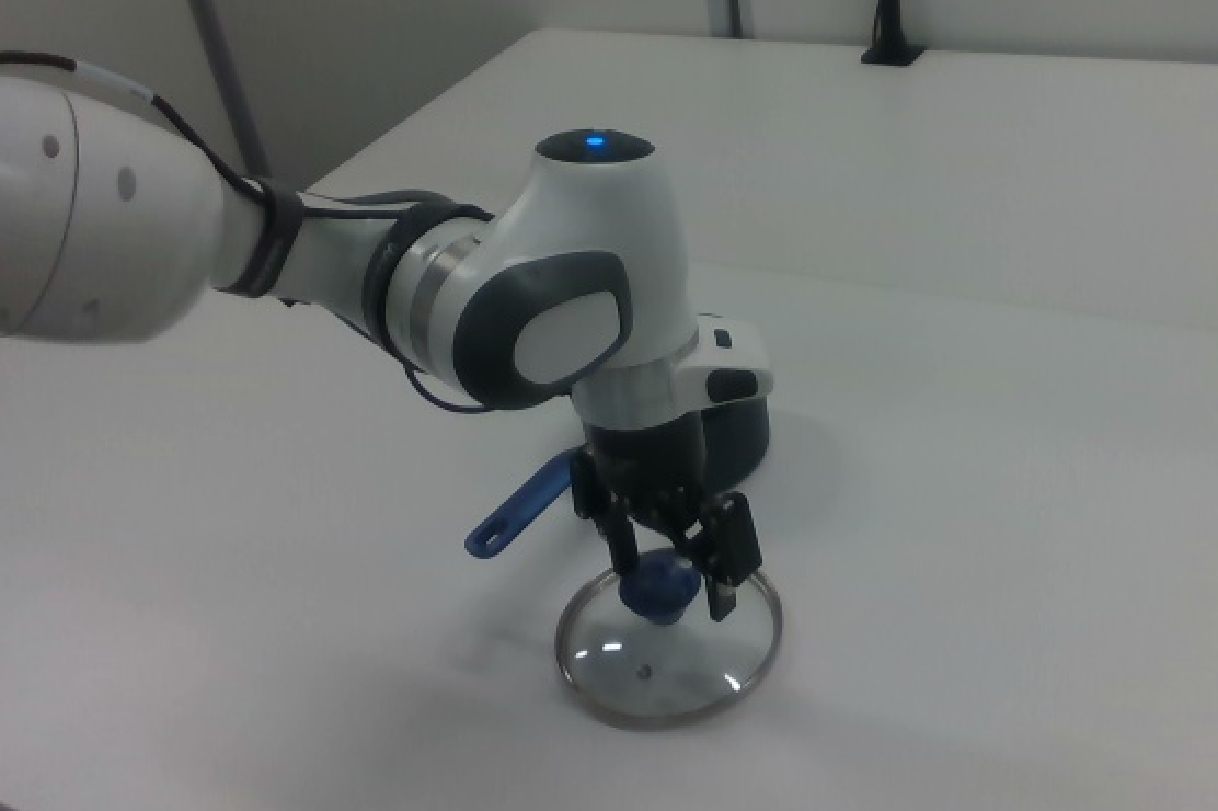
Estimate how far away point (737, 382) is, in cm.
82.4
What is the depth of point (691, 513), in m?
0.867
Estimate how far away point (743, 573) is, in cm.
87.1
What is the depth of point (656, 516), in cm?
87.7
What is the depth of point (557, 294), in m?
0.719
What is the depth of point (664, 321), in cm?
79.8
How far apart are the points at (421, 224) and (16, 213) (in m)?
0.268
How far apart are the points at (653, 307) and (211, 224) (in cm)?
27.5
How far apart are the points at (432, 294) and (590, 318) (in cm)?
8.7
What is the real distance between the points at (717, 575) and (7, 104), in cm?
51.8
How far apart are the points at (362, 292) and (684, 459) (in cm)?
22.8
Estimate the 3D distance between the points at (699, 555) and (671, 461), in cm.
7.6
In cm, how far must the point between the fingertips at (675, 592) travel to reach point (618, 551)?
5.0
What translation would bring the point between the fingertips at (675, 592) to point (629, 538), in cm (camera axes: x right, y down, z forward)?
-3.3, -3.6, 1.6
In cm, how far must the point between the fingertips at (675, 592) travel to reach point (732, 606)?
5.5
